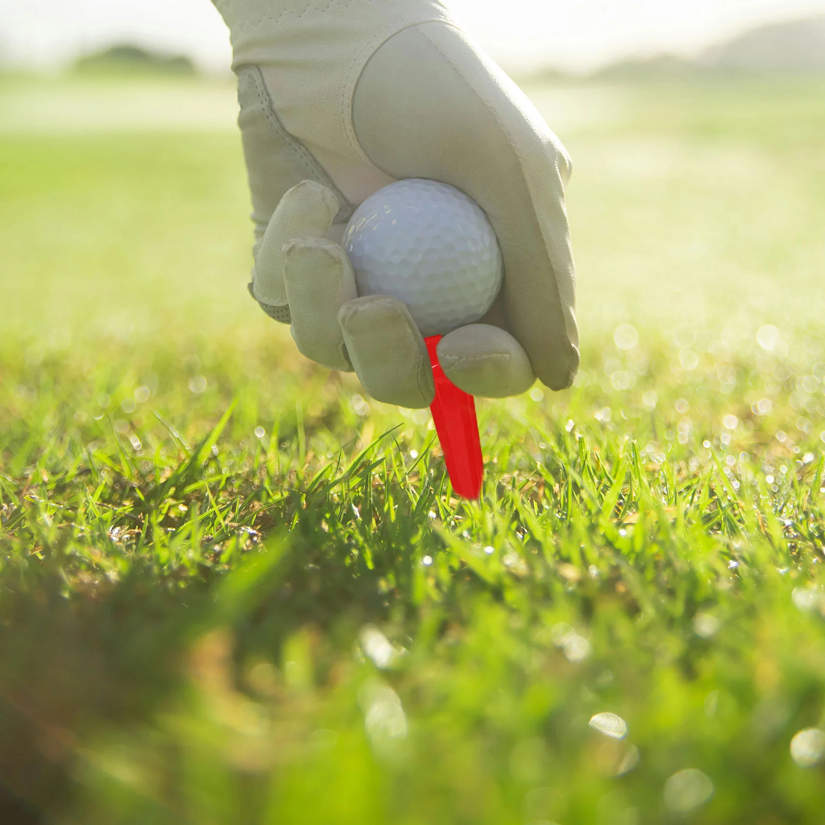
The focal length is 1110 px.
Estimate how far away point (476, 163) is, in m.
0.29
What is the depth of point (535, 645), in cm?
21.7
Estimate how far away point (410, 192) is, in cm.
29.2
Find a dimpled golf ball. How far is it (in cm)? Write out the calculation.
Position in the image: (426, 252)
Endpoints: (363, 203), (492, 303)
Apparent size = √((492 - 363)² + (303 - 203)²) = 163 px
Actual size ≈ 4.3 cm
Distance from the camera = focal length · actual size / apparent size = 1110 · 4.3 / 163 = 29.3 cm
